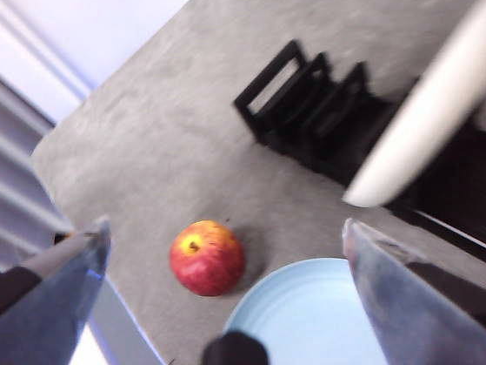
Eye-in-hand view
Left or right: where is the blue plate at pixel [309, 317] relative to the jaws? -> right
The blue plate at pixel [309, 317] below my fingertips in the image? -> yes
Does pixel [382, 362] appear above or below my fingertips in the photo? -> below
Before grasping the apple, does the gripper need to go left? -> yes
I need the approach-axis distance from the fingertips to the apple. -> 199 millimeters
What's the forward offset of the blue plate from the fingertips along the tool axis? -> 165 millimeters
